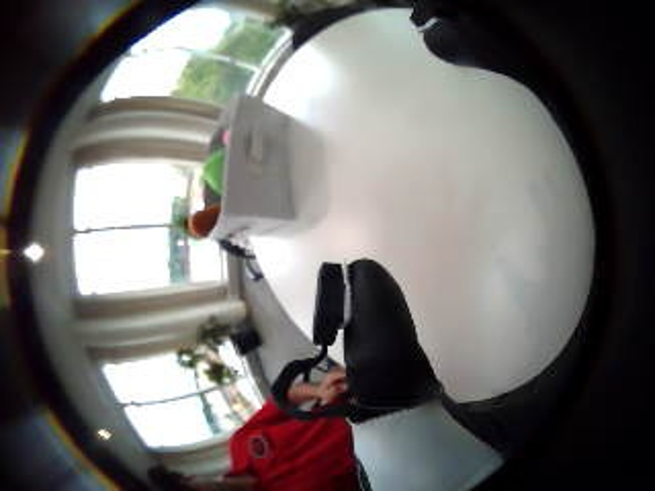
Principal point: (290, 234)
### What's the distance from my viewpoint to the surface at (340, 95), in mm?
227

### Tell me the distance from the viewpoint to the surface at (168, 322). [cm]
133.4

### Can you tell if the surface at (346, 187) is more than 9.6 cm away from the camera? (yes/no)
Yes.

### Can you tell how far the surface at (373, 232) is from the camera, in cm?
20.4

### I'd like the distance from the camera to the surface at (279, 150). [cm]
32.3

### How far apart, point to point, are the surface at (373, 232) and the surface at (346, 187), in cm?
8.2

